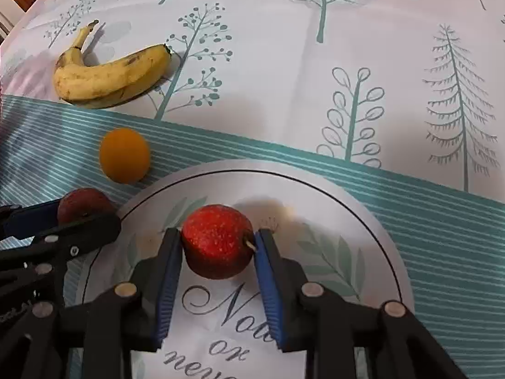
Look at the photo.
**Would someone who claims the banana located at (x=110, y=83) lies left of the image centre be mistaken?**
no

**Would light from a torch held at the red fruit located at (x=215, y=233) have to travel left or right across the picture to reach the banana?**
left

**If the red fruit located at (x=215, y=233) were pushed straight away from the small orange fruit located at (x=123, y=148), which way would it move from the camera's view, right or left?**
right

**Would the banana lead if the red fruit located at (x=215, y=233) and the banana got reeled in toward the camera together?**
no

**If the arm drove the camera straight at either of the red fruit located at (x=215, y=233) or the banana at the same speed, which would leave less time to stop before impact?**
the red fruit

